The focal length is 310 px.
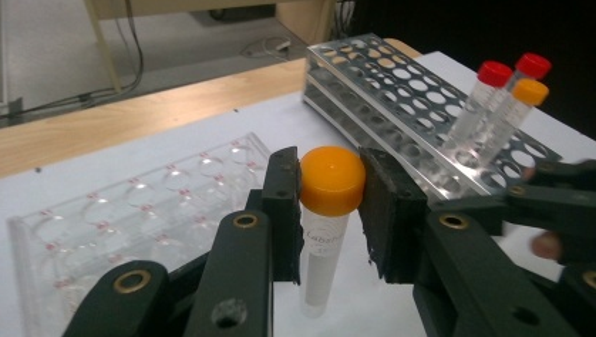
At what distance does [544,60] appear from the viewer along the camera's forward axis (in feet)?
0.816

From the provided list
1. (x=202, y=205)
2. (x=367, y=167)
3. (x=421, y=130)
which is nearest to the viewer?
(x=367, y=167)

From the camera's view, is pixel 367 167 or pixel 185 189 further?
pixel 185 189

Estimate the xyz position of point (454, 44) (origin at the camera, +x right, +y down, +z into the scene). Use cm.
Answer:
(56.1, -44.4, 110.4)

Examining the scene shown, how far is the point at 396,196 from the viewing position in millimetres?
77

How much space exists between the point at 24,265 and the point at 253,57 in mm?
1839

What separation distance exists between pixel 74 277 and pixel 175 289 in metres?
0.129

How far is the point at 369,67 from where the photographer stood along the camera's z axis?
0.334 meters

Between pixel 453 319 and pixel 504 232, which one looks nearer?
pixel 453 319

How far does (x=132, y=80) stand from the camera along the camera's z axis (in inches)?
60.72

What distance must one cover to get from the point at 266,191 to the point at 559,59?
1.102m

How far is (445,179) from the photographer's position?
0.260 metres

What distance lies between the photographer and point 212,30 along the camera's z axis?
6.649 feet

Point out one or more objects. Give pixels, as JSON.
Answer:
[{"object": "clear tube", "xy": [330, 185]}]

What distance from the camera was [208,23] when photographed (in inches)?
82.51

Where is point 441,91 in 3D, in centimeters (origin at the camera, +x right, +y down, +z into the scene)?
(14.6, -7.8, 31.4)

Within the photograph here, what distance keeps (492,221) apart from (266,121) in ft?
0.859

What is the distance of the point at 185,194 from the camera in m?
0.196
